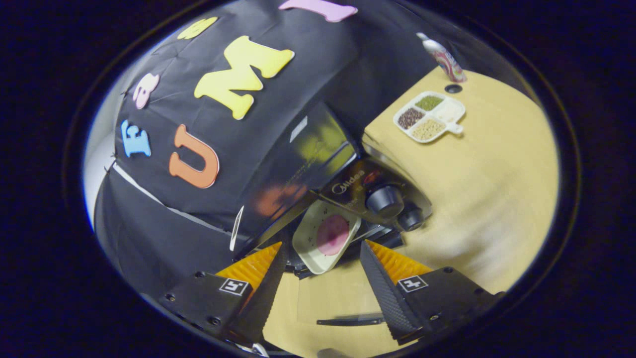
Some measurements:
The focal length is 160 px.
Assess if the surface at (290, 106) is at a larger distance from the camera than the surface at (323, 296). Yep.
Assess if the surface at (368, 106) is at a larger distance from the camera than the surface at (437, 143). Yep.
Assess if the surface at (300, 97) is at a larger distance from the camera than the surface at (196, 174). Nope.
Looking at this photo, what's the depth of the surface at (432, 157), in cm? Approximately 23.8 centimeters.
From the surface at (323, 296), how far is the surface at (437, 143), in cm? Approximately 44.5 centimeters.
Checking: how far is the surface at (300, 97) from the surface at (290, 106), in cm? Approximately 5.6 centimeters.
